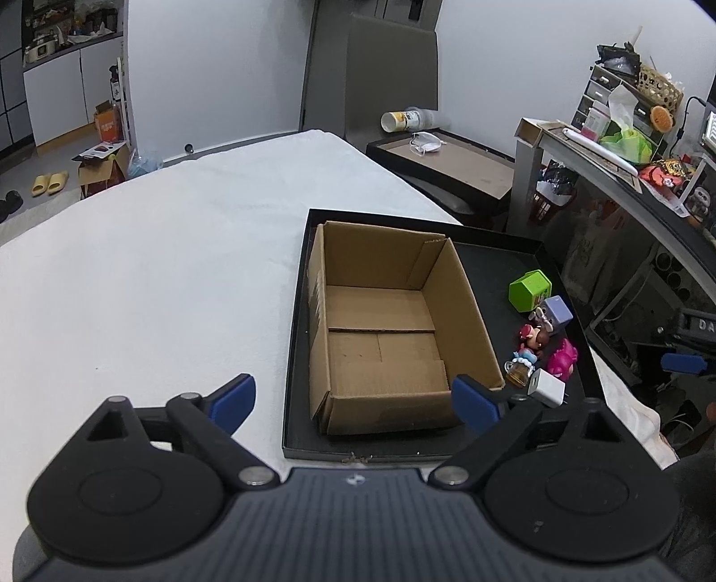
When the spot at <268, 255> and the spot at <316, 14> are compared by distance to the camera, the closer is the spot at <268, 255>.
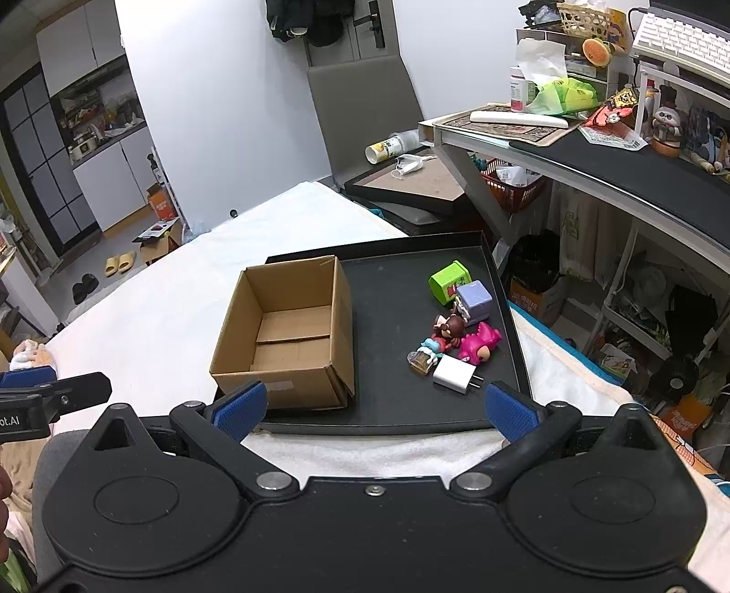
When the spot at <466, 385> and the spot at <451, 284> are compared by distance to the camera, the closer is the spot at <466, 385>.
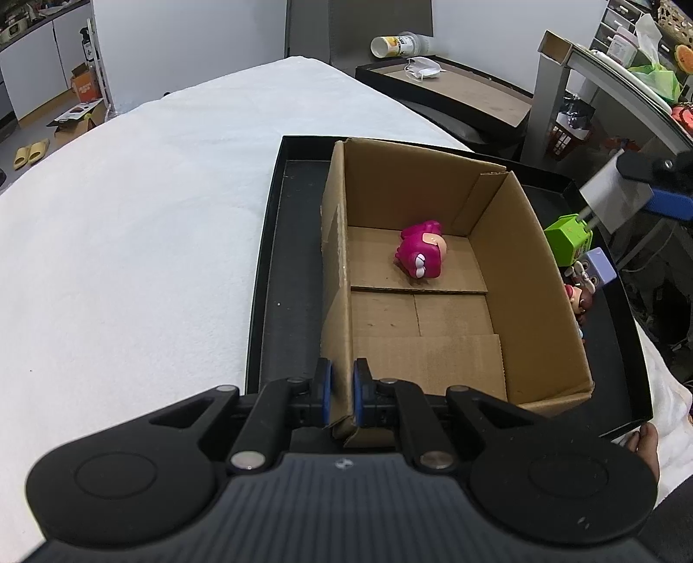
When the spot at <298, 387> and the spot at <443, 325> are compared by distance to the camera, the closer is the spot at <298, 387>.
